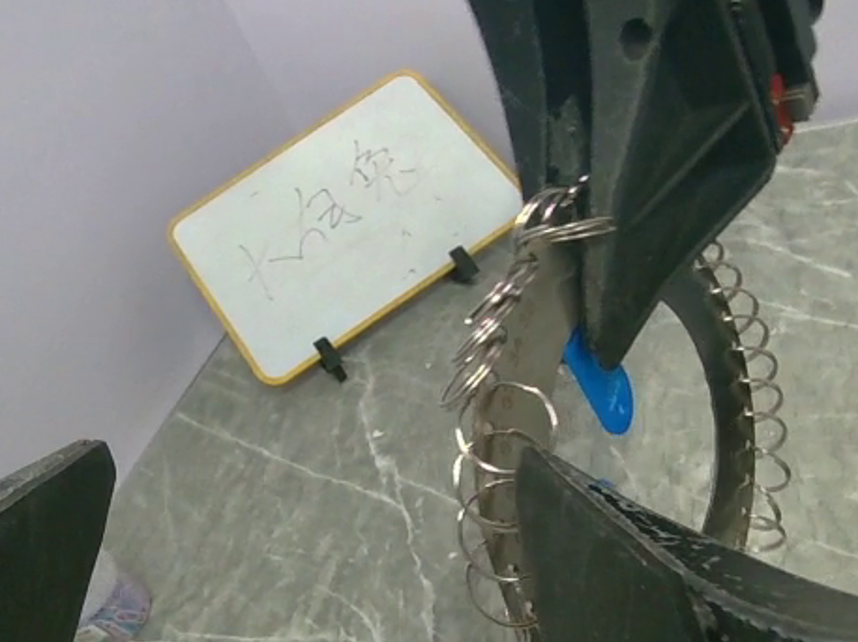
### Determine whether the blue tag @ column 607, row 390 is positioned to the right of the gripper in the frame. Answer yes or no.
Yes

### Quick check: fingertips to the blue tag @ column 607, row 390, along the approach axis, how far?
About 4.8 cm

